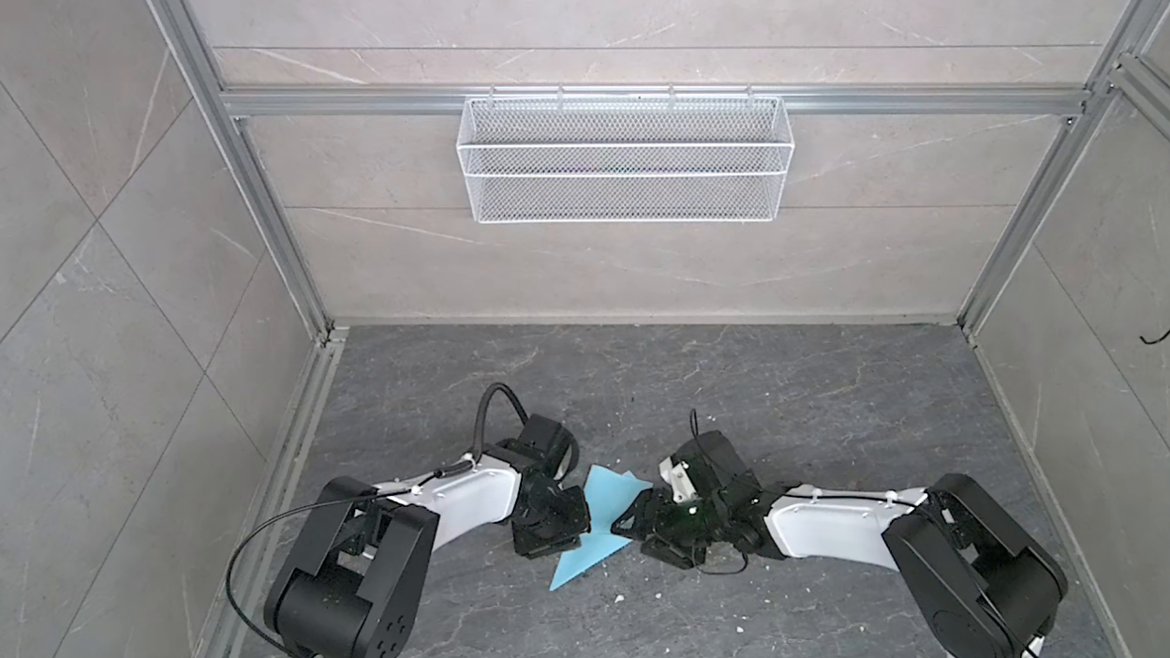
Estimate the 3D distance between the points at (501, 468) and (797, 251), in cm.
69.9
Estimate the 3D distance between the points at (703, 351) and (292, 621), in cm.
83.3
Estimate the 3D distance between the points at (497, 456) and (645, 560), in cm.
32.1
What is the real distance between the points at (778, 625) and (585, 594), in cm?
25.6
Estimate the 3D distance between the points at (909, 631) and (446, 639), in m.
0.59
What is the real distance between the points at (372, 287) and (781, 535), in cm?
86.1
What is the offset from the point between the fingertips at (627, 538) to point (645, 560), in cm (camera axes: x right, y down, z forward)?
2.6, 3.2, 0.6
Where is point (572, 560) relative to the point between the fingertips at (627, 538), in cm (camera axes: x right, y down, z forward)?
-7.5, 3.2, 0.4
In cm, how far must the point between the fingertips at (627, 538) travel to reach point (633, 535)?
9.0
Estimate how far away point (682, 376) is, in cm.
115.6
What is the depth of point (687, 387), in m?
1.14
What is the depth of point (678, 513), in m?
0.85
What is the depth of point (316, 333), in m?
1.26
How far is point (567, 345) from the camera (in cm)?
120.7
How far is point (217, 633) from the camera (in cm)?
92.9
